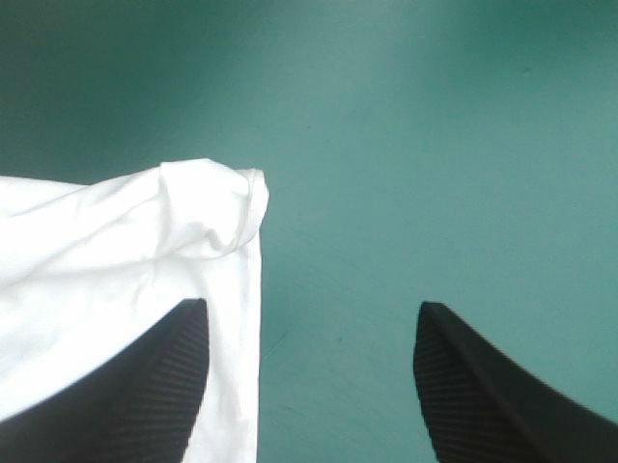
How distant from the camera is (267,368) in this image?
11.86 inches

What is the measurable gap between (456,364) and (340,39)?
0.288 metres

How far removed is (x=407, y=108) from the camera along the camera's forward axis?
0.343m

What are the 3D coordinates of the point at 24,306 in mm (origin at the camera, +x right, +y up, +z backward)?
(-163, -56, -277)

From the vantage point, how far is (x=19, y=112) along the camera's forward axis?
292mm

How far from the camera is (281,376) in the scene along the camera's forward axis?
0.992 feet

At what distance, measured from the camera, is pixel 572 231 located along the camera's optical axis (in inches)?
13.99

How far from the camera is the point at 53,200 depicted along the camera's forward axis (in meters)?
0.288

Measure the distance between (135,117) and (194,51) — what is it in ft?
0.193

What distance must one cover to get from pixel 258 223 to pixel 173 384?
21.8 cm

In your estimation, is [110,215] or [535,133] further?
[535,133]

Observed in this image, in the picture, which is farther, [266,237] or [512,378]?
[266,237]

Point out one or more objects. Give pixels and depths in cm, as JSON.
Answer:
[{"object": "T-shirt", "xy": [117, 255], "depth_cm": 28.9}]

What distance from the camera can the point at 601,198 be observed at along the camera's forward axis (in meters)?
0.364

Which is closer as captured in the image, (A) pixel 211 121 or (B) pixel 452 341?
(B) pixel 452 341

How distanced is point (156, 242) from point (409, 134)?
0.187 m

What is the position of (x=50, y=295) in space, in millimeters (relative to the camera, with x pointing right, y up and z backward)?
(-150, -50, -280)

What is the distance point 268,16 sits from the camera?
0.331 meters
